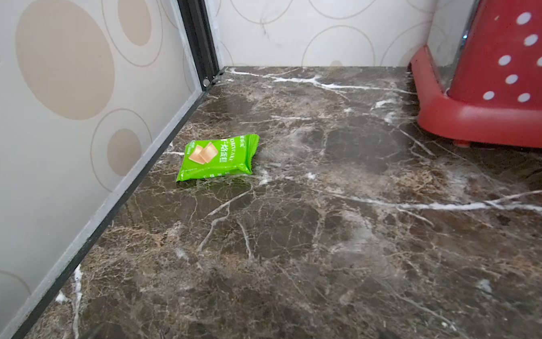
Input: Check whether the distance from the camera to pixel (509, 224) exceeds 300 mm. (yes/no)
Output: no
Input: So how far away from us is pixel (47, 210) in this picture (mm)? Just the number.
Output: 247
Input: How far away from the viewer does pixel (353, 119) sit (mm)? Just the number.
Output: 310
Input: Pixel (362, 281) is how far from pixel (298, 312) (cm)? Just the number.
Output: 4.7
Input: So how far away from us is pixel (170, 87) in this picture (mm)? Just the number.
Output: 418
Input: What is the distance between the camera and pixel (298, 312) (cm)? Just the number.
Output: 17.3
